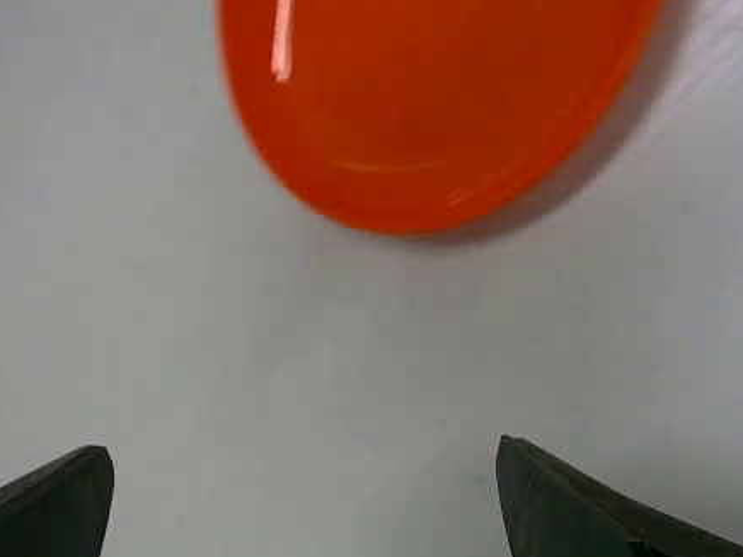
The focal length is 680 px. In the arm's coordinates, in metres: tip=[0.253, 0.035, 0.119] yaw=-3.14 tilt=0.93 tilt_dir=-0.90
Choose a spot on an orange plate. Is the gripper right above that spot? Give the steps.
Orange plate: at (413, 91)
Going straight down, the gripper lands at: (499, 382)
Offset right in the picture: about -0.028 m
Offset up in the picture: about 0.093 m
Picture right, in the arm's axes = (cos(yaw), sin(yaw)) = (cos(-3.14), sin(-3.14)) = (-1.000, -0.002)
Picture up, in the arm's axes = (-sin(yaw), cos(yaw)) = (0.002, -1.000)
Move = offset right * picture right + offset up * picture up = -0.028 * (-1.000, -0.002) + 0.093 * (0.002, -1.000) = (0.028, -0.093) m
Goal = tip + move = (0.253, 0.035) + (0.028, -0.093) = (0.281, -0.058) m
Distance to move = sqrt(0.028^2 + (-0.093)^2) = 0.097 m
Lined up (within 0.02 m)? 0.097 >= 0.02, so no
